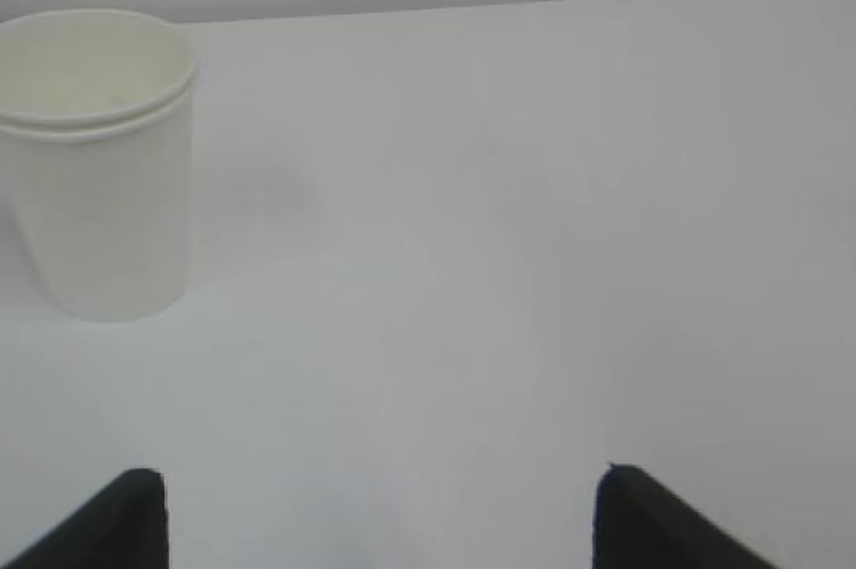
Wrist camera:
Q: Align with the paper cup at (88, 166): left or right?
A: Left.
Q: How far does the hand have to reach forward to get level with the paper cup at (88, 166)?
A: The paper cup at (88, 166) is 0.133 meters ahead.
